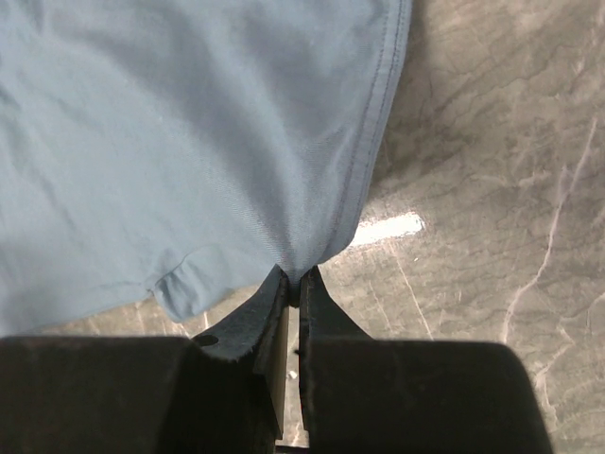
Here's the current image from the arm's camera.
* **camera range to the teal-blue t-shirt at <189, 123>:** 0.241 m
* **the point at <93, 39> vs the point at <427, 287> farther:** the point at <93, 39>
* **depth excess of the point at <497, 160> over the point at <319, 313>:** 0.086 m
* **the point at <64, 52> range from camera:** 0.271 m
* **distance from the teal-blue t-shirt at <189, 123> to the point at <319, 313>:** 0.191 m
